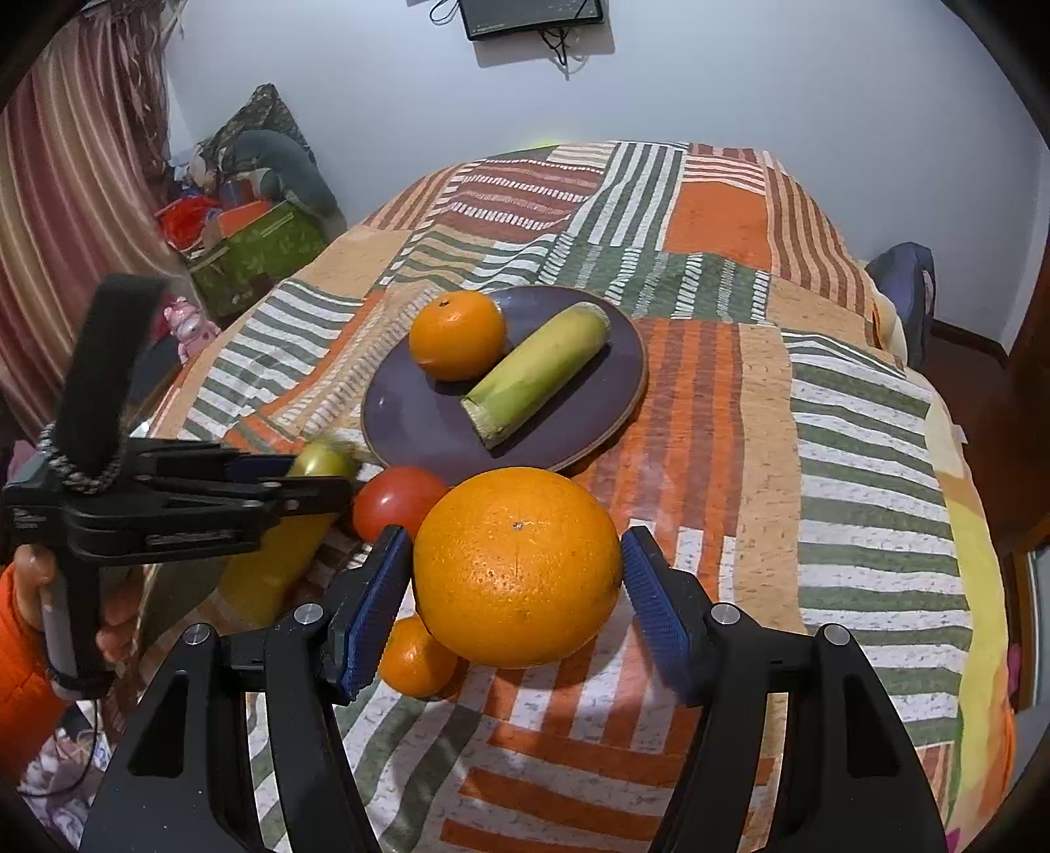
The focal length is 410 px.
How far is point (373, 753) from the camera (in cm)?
11.8
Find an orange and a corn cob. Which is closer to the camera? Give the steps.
Orange: at (516, 569), depth ≈ 9.6 cm
Corn cob: at (570, 338), depth ≈ 23.8 cm
Compare the depths: 9.6 < 23.8
Closer to the camera: orange
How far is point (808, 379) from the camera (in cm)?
20.4
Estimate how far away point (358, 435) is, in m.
0.268
